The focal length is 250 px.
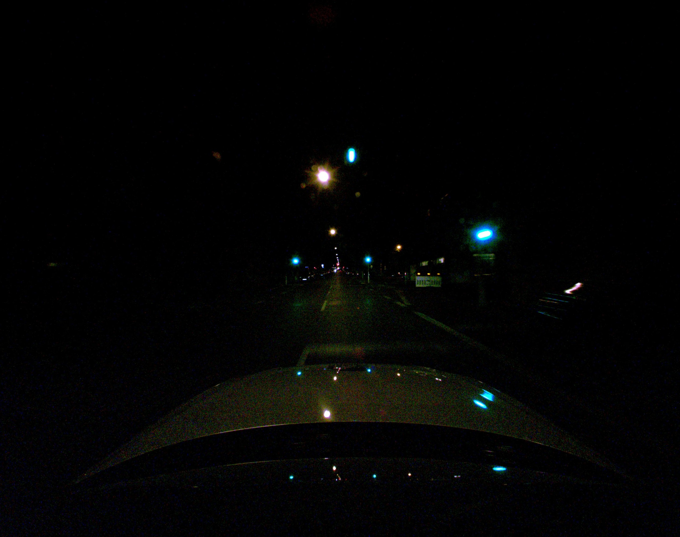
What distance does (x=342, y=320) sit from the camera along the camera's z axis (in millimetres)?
7799

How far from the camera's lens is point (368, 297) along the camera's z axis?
14321 mm

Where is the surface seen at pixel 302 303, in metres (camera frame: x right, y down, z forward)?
(-2.02, 1.74, 12.19)

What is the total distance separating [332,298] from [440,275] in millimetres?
14975

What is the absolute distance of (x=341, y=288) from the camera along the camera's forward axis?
21779 mm

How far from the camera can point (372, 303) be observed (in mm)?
11683

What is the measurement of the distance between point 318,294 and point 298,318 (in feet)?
27.0

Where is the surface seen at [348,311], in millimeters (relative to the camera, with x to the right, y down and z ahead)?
(126, 1625, 9410)

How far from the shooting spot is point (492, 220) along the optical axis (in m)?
9.38

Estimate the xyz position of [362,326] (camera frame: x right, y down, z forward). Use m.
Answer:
(0.48, 1.61, 6.94)

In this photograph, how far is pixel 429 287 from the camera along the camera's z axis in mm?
20893

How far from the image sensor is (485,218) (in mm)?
9251

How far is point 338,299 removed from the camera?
537 inches

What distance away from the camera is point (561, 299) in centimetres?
313

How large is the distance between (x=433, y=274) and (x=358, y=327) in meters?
22.3
